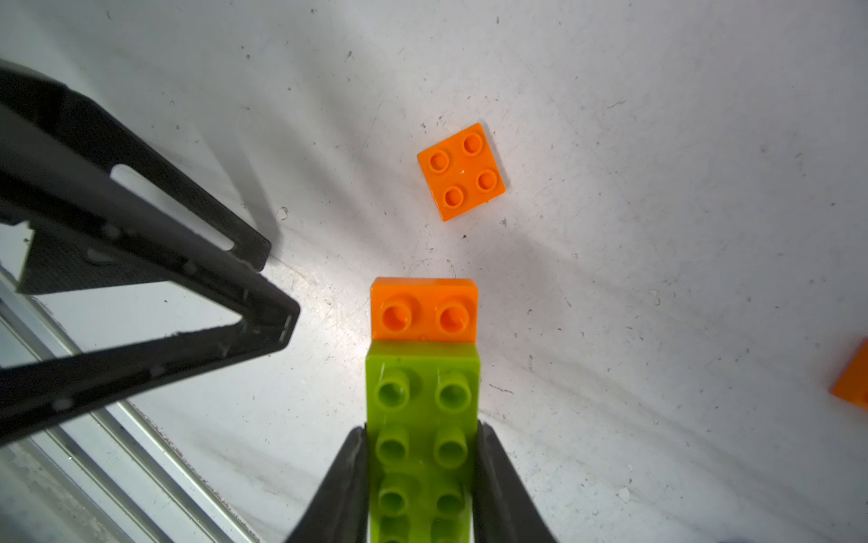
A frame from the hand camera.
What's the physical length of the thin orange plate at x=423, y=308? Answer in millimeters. Approximately 31mm.
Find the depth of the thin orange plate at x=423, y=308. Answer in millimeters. That's 89mm.
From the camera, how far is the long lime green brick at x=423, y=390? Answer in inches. Close to 3.2in.
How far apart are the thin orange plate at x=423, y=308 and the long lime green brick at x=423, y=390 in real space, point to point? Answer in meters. Roughly 0.021m.
